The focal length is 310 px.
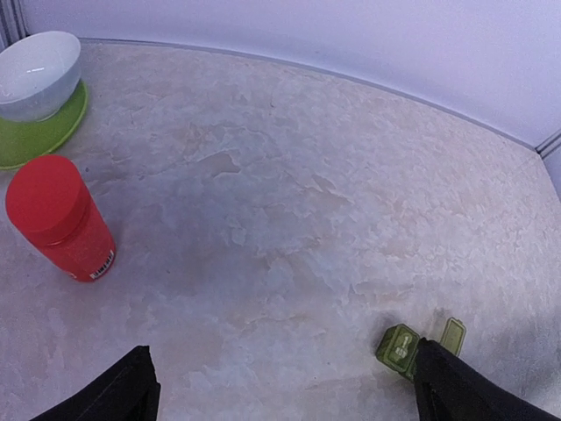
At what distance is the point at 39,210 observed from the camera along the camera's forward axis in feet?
0.43

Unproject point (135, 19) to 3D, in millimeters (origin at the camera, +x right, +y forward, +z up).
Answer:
(-213, 357, 279)

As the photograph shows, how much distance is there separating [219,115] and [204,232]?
144 mm

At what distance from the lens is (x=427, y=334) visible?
0.28 m

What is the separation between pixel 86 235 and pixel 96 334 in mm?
94

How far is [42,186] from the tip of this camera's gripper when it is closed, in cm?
15.8

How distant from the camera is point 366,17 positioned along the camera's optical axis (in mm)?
382

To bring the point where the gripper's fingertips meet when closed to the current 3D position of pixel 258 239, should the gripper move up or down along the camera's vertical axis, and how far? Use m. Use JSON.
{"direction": "up", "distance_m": 0.025}

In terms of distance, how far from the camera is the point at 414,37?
0.41 m

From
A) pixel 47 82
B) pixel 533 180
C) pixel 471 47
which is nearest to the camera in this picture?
pixel 47 82

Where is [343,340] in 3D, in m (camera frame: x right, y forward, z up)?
(0.055, 0.260, -0.117)

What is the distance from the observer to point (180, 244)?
0.26 m

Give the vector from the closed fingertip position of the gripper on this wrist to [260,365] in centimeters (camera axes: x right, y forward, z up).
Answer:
(-1.8, 13.7, -7.5)

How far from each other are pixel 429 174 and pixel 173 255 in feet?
1.13

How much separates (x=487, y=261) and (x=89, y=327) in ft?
1.53

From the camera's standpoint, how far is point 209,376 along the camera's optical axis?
21.5cm

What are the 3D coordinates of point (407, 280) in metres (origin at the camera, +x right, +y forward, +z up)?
(0.134, 0.308, -0.074)

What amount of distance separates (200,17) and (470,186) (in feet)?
1.56

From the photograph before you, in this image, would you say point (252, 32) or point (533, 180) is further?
point (533, 180)

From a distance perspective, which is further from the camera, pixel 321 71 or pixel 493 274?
pixel 321 71

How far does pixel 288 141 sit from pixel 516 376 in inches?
17.12

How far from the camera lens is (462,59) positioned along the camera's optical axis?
43.3 cm

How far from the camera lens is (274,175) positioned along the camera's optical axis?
319 millimetres

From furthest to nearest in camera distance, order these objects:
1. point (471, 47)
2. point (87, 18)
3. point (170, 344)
1. point (471, 47)
2. point (87, 18)
3. point (170, 344)

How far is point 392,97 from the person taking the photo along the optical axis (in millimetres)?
456

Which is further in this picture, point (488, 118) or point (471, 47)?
point (488, 118)

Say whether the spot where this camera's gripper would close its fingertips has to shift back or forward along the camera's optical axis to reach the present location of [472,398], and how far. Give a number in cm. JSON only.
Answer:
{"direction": "back", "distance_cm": 3.7}
